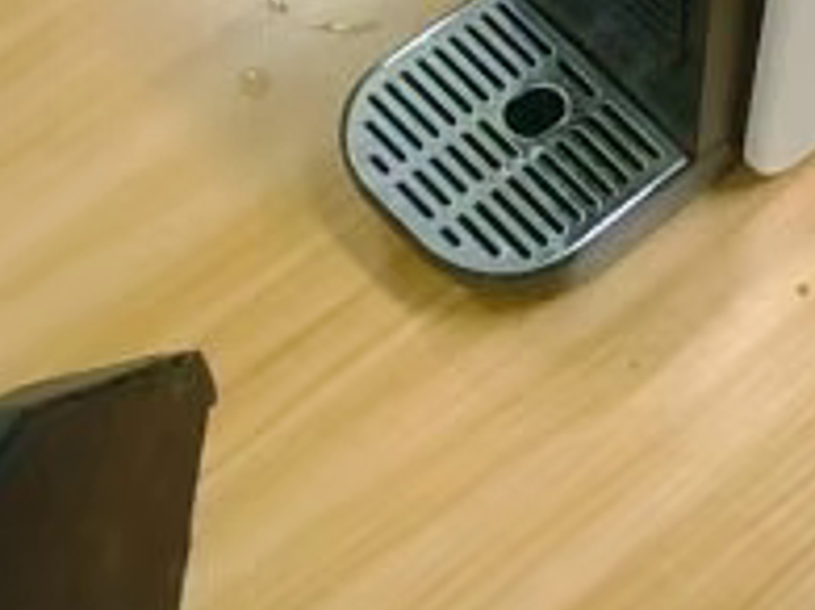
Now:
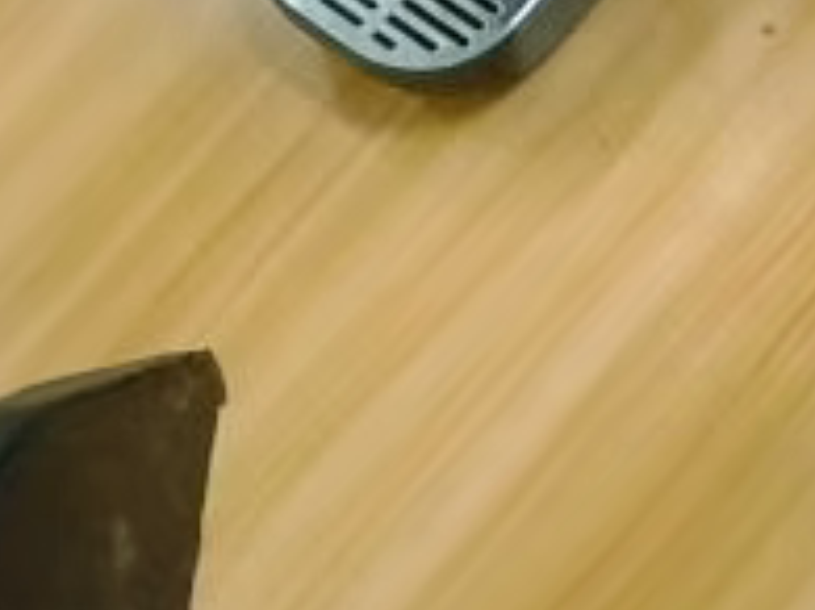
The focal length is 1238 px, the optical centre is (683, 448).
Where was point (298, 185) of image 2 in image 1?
[334, 348]
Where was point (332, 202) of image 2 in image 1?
[364, 370]
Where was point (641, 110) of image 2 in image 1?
[675, 342]
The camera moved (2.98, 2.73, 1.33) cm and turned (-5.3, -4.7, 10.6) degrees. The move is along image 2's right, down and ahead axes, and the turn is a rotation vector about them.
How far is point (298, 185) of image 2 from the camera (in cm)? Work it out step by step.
Same point in image 1: (334, 348)
Lens distortion: small
Corrected for the turn = (334, 348) rotated by (5.3, 4.7, -10.6) degrees = (415, 292)
Disparity in x = 415 - 298 = 117 px
Pixels from centre = 415 - 683 = -268 px
Depth = (focal length × move right - pixels from centre × move ahead) / disparity = (1238 × 2.98 - (-268) × 1.33) / 117 = (3689.24 - (-356.44)) / 117 = 4045.68 / 117 = 34.6 cm
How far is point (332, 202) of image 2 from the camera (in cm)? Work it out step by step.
Same point in image 1: (364, 370)
Lens distortion: small
Corrected for the turn = (364, 370) rotated by (5.3, 4.7, -10.6) degrees = (448, 307)
Disparity in x = 448 - 332 = 116 px
Pixels from centre = 448 - 683 = -235 px
Depth = (focal length × move right - pixels from centre × move ahead) / disparity = (1238 × 2.98 - (-235) × 1.33) / 116 = (3689.24 - (-312.55)) / 116 = 4001.79 / 116 = 34.5 cm
